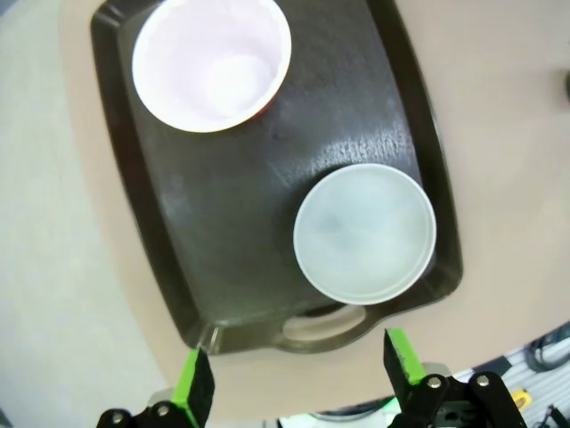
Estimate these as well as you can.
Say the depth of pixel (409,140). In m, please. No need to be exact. approx. 0.27 m
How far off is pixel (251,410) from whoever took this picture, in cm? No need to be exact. approx. 36 cm
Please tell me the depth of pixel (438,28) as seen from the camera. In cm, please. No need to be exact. approx. 25 cm
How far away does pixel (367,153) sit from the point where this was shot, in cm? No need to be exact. approx. 28 cm
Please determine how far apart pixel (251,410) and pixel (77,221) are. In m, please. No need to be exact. approx. 0.30 m
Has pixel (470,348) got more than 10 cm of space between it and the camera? yep
